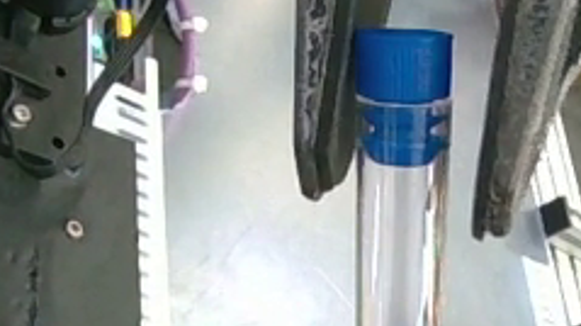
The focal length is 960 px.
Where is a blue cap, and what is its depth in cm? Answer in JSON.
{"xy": [402, 64], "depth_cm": 12.1}
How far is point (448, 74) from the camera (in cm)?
12.5
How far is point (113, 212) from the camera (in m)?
0.45
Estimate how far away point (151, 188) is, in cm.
47.1
